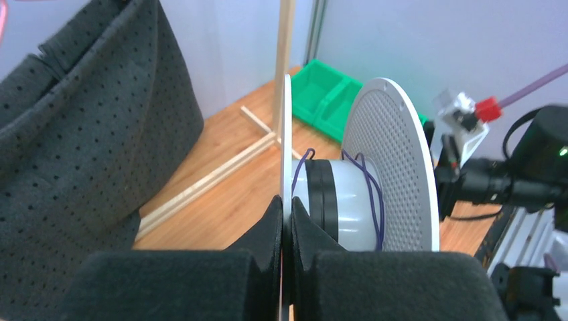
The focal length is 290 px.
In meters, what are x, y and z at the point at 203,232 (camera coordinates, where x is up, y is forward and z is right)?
(-0.146, 0.609, -0.181)

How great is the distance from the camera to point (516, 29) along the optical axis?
0.56 meters

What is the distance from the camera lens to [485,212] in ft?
2.29

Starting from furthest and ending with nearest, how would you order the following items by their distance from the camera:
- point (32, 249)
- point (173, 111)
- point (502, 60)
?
point (502, 60), point (173, 111), point (32, 249)

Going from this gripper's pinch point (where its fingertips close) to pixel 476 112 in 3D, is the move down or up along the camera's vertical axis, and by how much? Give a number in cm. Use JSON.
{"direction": "up", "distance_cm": 7.1}

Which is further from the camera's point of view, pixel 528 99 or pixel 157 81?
pixel 528 99

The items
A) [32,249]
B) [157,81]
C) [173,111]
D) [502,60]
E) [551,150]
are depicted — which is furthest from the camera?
[502,60]

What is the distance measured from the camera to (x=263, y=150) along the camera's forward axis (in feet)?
2.40

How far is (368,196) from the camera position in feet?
0.61

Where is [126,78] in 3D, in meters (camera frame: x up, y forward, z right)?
(0.113, 0.380, -0.215)

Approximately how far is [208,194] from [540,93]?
29.01 inches

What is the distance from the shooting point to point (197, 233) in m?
0.61

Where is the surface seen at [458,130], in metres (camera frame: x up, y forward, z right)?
(0.036, 0.310, 0.183)

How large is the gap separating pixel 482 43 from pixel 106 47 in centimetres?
69.4

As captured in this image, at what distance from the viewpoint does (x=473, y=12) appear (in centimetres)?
58.8

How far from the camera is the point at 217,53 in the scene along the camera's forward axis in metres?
0.67

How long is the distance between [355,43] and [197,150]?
0.53m

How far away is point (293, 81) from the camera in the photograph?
31.63 inches

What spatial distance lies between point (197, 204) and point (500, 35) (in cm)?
72.6

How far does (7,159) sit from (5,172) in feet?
0.07

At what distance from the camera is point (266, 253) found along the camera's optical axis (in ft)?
0.25

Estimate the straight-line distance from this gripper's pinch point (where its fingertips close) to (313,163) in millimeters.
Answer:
59

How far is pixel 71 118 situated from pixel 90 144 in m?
0.03

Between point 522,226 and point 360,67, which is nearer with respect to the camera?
point 522,226

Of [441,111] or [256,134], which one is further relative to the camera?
[256,134]

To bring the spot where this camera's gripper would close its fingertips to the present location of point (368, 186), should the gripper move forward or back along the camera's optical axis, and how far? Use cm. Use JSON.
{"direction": "forward", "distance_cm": 3.9}

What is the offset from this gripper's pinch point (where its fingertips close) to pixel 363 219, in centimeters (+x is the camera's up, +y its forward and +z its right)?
(-1.6, 2.8, 4.6)
